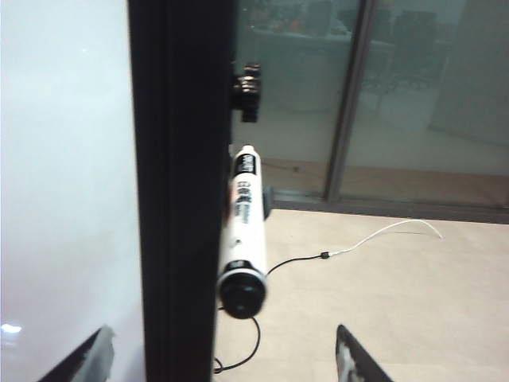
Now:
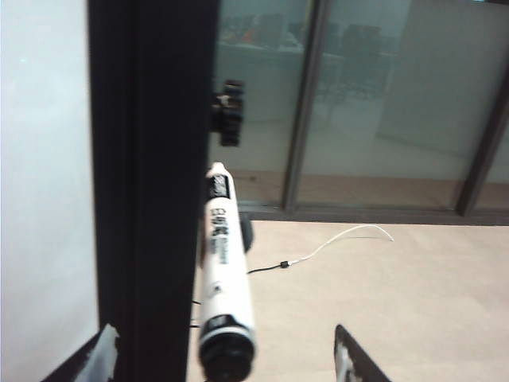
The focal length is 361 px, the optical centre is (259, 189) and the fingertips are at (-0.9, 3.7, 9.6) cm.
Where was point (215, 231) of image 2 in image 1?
[239, 199]
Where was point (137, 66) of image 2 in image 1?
[168, 53]
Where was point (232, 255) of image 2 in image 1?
[253, 218]
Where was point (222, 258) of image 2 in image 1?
[244, 219]
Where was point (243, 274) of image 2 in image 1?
[262, 233]
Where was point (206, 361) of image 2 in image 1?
[225, 294]
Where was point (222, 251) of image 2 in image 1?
[244, 214]
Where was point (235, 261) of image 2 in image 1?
[255, 223]
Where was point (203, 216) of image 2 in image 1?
[229, 184]
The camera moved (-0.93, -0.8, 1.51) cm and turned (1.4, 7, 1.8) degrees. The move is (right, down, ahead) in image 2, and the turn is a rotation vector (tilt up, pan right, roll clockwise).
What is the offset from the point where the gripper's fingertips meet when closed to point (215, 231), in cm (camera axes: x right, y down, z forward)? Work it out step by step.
Same point in image 1: (239, 199)
Lens distortion: small
With the camera's turn undone = (239, 199) rotated by (-1.4, -7, -1.8) degrees = (195, 209)
Disparity in y = 209 − 231 = -22 px
Pixels from centre = 209 − 189 = 20 px
Depth = (focal length × move down − pixels from centre × move ahead) ÷ disparity = (361 × (-0.8) − 20 × 1.51) ÷ (-22) = (-288.8 − 30.2) ÷ (-22) = -319 ÷ (-22) = 14.5 cm
Right of the camera = (x − centre x) × depth ÷ focal length = (215 − 259) × 14.5 ÷ 361 = -1.8 cm
Down from the camera = (y − centre y) × depth ÷ focal length = (231 − 189) × 14.5 ÷ 361 = 1.7 cm
Offset = (right, down, depth) − fingertips = (-1.8, 1.7, 14.5) − (-0.9, 3.7, 9.6) = (-0.9, -2.0, 4.9) cm
Would the fingertips close on that exact spot? no
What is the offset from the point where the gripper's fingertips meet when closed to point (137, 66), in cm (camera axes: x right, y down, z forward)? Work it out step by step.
Same point in image 1: (168, 53)
Lens distortion: small, but the parallax is too slight for a reliable depth
Depth by eye ≈ 9.7 cm
Right of the camera = (x − centre x) × depth ÷ focal length = (137 − 259) × 9.7 ÷ 361 = -3.3 cm
Down from the camera = (y − centre y) × depth ÷ focal length = (66 − 189) × 9.7 ÷ 361 = -3.3 cm
Offset = (right, down, depth) − fingertips = (-3.3, -3.3, 9.7) − (-0.9, 3.7, 9.6) = (-2.4, -7.0, 0.1) cm
Would the fingertips close on that exact spot? no
